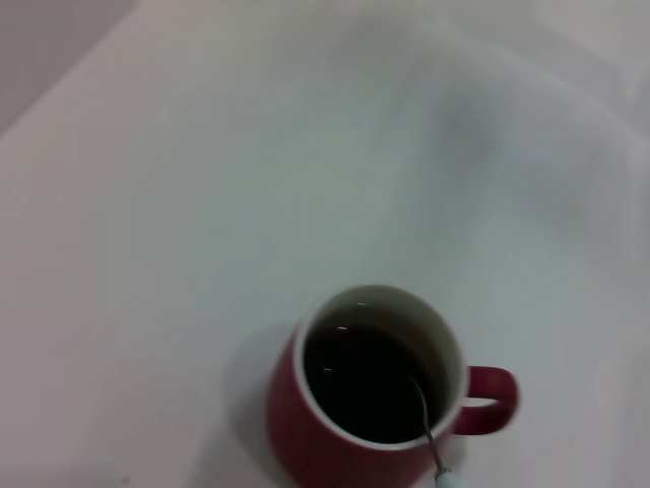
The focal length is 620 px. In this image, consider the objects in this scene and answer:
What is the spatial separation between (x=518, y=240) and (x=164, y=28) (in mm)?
324

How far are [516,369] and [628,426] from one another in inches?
2.79

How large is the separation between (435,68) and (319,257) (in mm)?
227

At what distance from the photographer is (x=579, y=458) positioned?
0.354 meters

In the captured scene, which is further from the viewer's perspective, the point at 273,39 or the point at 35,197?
the point at 273,39

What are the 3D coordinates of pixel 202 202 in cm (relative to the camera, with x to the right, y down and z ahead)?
(-7.7, -2.9, 41.3)

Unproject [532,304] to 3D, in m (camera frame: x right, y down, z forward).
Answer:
(0.140, 0.038, 0.408)

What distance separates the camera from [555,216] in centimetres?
45.6

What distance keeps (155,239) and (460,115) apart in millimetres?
264

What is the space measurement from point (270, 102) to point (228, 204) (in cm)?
10.6

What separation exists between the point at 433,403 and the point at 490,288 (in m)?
0.121

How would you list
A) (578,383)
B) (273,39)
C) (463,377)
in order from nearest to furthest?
(463,377)
(578,383)
(273,39)

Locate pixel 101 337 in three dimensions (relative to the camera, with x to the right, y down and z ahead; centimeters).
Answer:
(-12.2, 5.1, 35.1)

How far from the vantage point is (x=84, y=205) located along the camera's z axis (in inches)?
15.68

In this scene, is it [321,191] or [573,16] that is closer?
[321,191]

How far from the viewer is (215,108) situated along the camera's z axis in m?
0.465

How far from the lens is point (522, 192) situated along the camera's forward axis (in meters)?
0.463

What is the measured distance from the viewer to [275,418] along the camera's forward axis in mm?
314

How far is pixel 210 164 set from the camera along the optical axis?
43.3cm

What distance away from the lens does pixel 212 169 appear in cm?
43.1

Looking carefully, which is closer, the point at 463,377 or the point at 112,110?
the point at 463,377

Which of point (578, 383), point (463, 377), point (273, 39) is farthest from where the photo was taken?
point (273, 39)

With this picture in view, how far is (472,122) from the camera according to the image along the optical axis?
0.499 m
